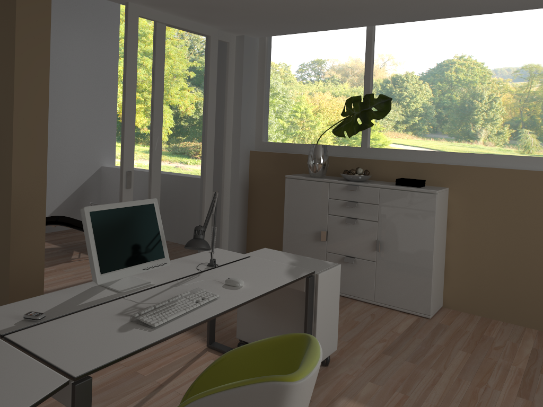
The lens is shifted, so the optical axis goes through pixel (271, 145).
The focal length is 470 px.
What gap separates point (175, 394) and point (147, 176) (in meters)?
2.15

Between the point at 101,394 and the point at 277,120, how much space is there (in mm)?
3417

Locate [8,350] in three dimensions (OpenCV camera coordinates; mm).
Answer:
(-961, 750, 1708)

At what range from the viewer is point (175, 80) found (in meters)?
4.62

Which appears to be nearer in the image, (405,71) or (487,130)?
(487,130)

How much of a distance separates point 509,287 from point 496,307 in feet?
0.70

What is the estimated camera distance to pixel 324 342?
9.69 ft

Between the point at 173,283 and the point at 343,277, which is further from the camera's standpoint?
the point at 343,277

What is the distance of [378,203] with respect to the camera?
13.8ft

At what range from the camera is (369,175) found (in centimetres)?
456

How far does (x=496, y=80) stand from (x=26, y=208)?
3.93 metres

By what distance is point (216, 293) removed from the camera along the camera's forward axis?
2385mm

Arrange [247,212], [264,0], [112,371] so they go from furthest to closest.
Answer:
[247,212] → [264,0] → [112,371]

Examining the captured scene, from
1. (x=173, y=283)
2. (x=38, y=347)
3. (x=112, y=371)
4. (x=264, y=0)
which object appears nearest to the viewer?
(x=38, y=347)

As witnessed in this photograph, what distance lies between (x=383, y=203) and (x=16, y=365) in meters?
3.20

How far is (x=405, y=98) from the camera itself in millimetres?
4560

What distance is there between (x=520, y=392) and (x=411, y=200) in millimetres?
1608

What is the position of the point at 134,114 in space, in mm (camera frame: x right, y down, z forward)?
(-1238, -286, 4215)

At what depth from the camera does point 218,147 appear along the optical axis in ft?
17.3

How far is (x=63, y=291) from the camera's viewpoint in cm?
233

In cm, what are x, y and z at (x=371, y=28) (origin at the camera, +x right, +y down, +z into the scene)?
(102, -119, 473)

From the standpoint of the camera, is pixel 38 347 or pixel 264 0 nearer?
pixel 38 347

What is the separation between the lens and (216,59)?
5070 millimetres
